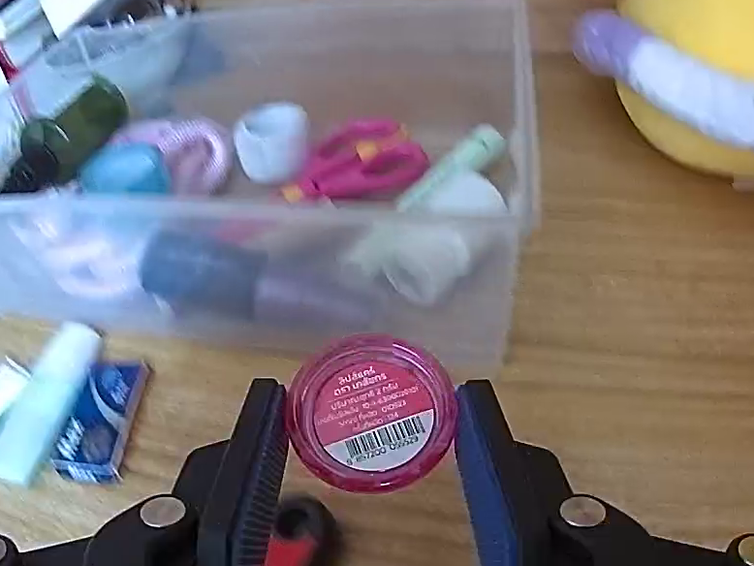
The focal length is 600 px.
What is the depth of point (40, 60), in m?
0.285
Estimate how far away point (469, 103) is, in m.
0.297
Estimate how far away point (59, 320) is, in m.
0.244
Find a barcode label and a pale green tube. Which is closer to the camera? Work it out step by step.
Barcode label: pixel (387, 445), depth ≈ 11.5 cm
Pale green tube: pixel (44, 403), depth ≈ 20.0 cm
Comparison: 11.5 < 20.0
Answer: barcode label
